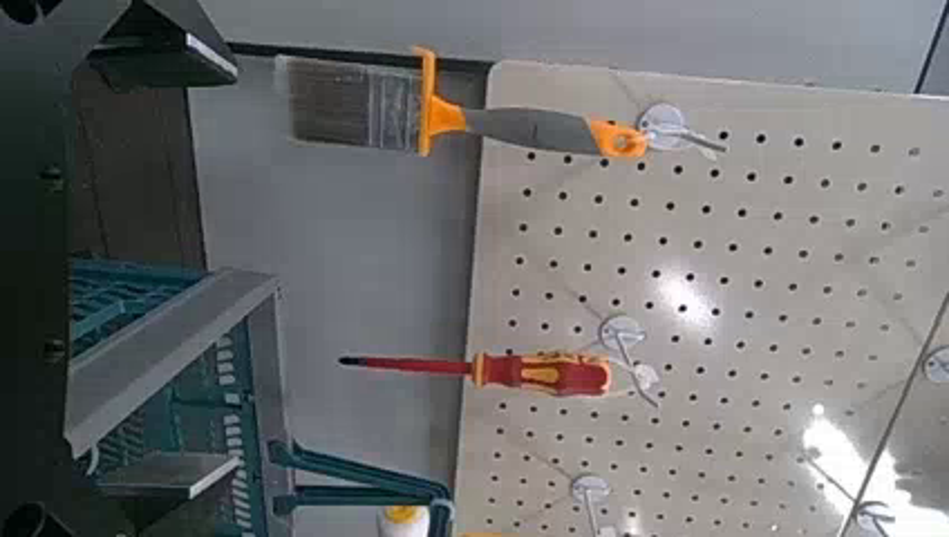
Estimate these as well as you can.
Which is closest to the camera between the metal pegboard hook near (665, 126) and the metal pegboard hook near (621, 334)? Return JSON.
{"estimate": "metal pegboard hook near (665, 126)"}

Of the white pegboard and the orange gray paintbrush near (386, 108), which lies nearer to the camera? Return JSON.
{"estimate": "orange gray paintbrush"}

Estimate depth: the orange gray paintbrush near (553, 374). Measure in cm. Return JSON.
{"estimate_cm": 34.7}

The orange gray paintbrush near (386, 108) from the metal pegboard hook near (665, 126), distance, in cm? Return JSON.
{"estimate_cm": 21.3}

